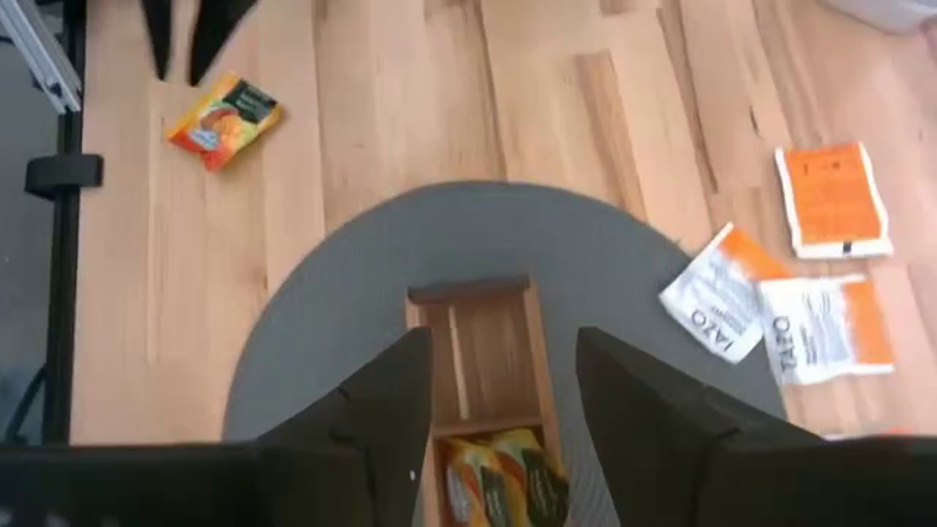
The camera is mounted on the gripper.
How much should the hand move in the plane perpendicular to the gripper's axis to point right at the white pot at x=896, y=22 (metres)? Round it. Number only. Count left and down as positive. [-0.30, -0.10]
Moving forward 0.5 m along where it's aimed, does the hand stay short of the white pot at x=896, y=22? No
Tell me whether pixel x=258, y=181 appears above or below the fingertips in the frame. Above
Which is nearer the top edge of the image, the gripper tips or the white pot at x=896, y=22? The white pot at x=896, y=22
